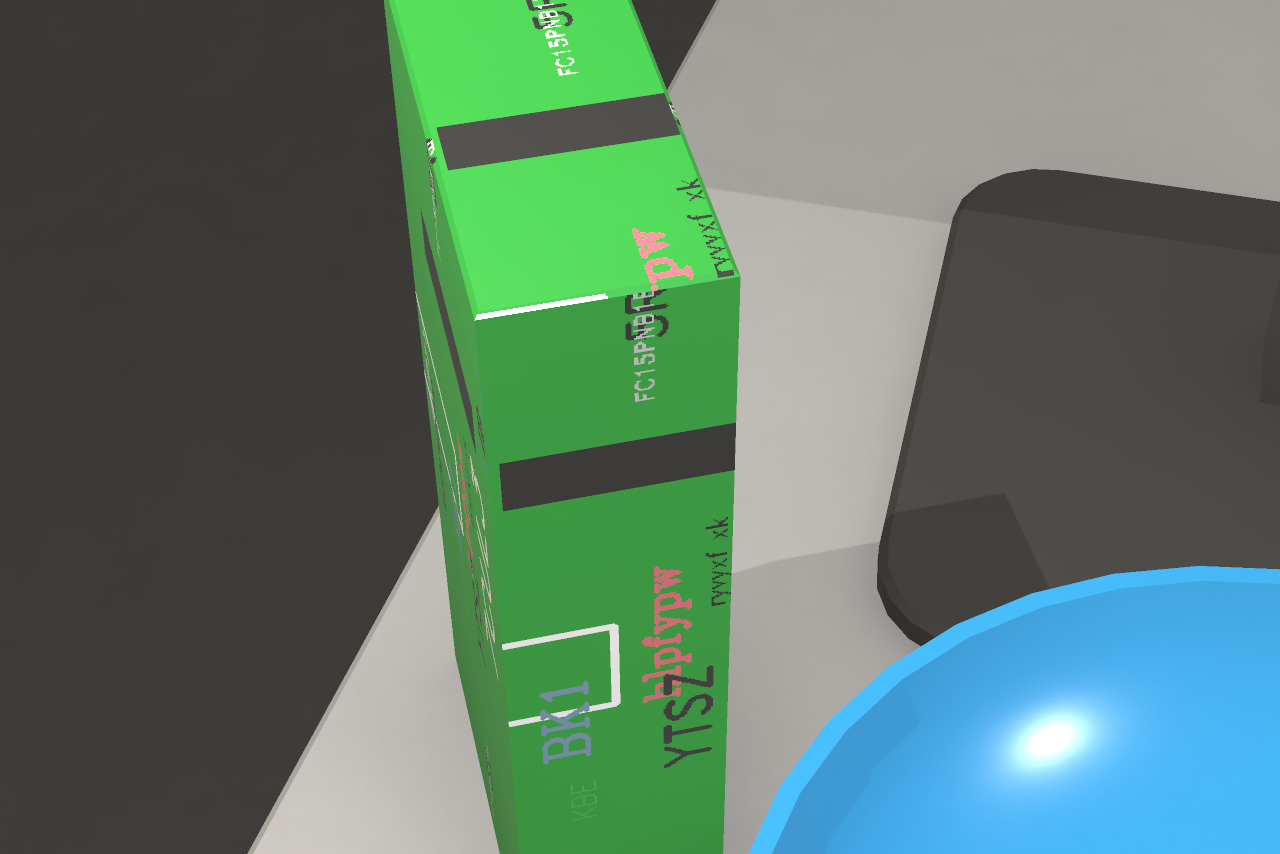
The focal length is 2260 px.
Tell me which of pixel (1081, 152) and pixel (646, 213) sits nearer to the lens. Format: JSON
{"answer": "pixel (646, 213)"}
How far does pixel (478, 225) lie from the point of view of this shot in cm? Format: JSON
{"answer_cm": 33.0}
How distant is pixel (1198, 281) from pixel (478, 225) in cm? Format: JSON
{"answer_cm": 30.0}
Does the camera see pixel (1198, 281) from a shorter distance than pixel (507, 536)? Format: JSON
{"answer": false}
Please determine how far apart pixel (531, 527) and pixel (646, 213) are. Measure in cm. Format: JSON
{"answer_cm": 5.4}
Along the viewing direction, how far away is pixel (531, 527) in cm? Format: JSON
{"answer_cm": 35.1}
